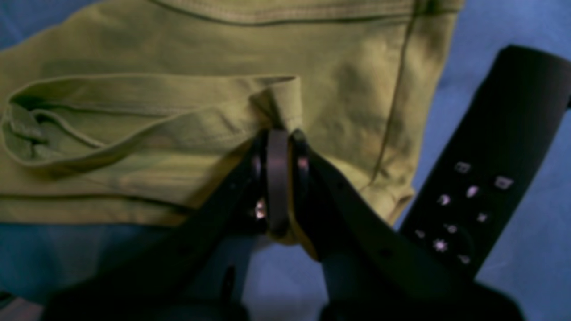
Q1. Tell me the distance from the camera to the point at (299,94). Report lengths in cm. Use a full sentence.
A1. The point at (299,94) lies at roughly 11.9 cm from the camera.

Q2. Judging by depth only, is the point at (277,227) nearer to the viewer than the point at (413,103)? Write 1 for yes and 0 for no.
A2. 1

Q3. is the point at (16,214) further away than 20 cm from cam
Write 1 for yes and 0 for no.
A3. 0

Q4. What's the z-distance of the point at (233,129) from the camera in cm? Use a full sentence.
A4. The depth at the point at (233,129) is 12.0 cm.

Q5. Next, the distance between the point at (233,129) and the point at (523,148). Report lengths in cm. Use a full sentence.
A5. A straight line from the point at (233,129) to the point at (523,148) would be 15.5 cm long.

Q6. Work out how far the point at (292,115) is from the camera's viewpoint. Report lengths in cm. Use a full sentence.
A6. The camera's distance to the point at (292,115) comes out to 11.7 cm.

Q7. In this image, is the point at (523,148) over 6 cm away from the camera? Write 1 for yes and 0 for no.
A7. 1

